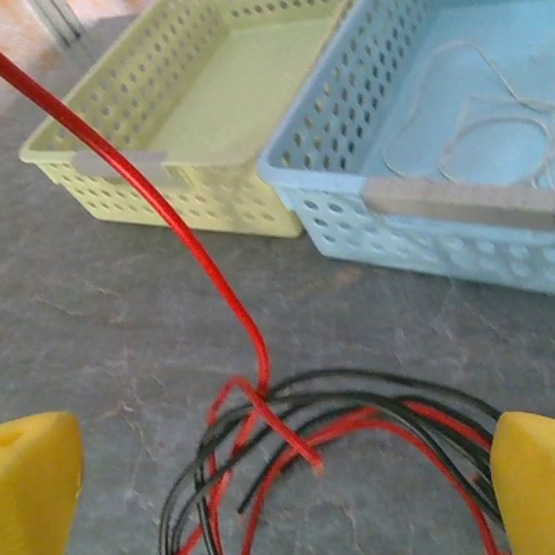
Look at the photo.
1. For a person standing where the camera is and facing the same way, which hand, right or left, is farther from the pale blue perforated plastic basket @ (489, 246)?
left
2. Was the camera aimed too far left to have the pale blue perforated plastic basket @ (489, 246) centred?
yes
